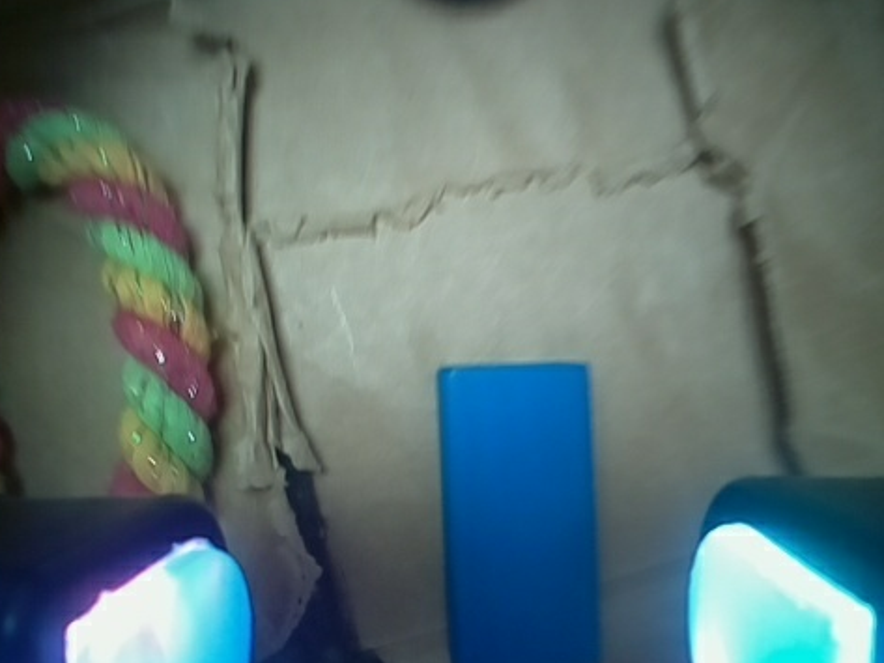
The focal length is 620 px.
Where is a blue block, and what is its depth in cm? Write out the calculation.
Location: (518, 520)
Edges: (444, 526), (597, 520)
Size in pixels = √((597 - 444)² + (526 - 520)²) = 153 px
Real size ≈ 2.9 cm
Depth = focal length · real size / size in pixels = 620 · 2.9 / 153 = 11.8 cm
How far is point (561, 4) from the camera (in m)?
0.138
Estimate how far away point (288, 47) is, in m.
0.133
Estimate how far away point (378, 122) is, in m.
0.134
